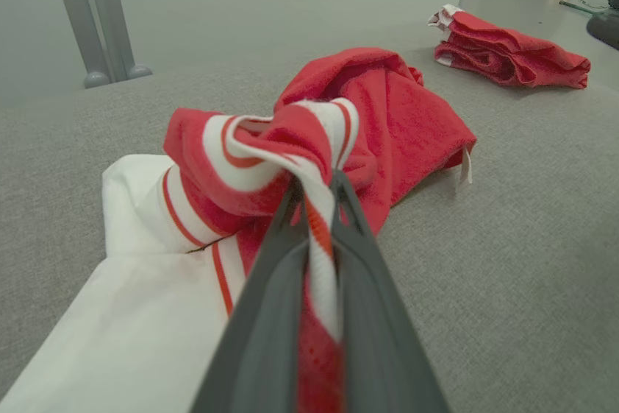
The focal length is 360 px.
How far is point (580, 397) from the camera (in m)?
0.175
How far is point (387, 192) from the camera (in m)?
0.213
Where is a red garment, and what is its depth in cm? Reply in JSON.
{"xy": [518, 59], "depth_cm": 37.8}
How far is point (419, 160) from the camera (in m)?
0.246
